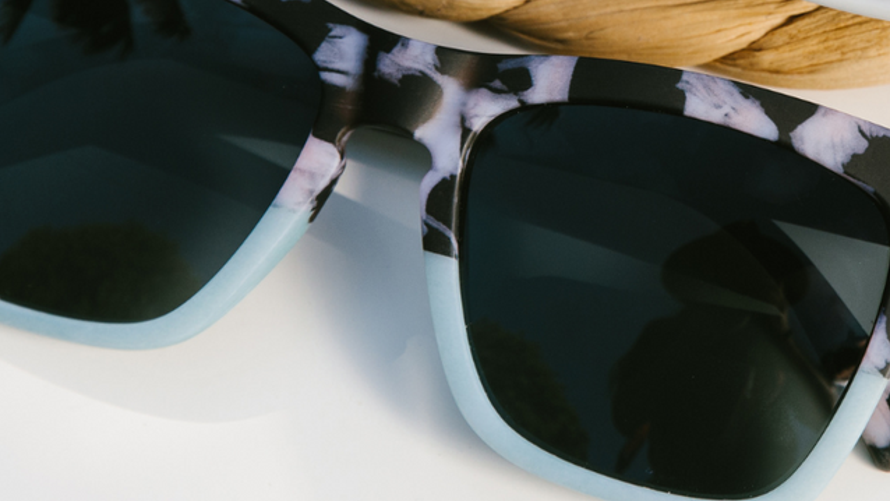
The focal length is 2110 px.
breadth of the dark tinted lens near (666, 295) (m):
0.056
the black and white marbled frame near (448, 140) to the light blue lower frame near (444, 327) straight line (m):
0.025
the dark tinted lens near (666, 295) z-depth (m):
0.282
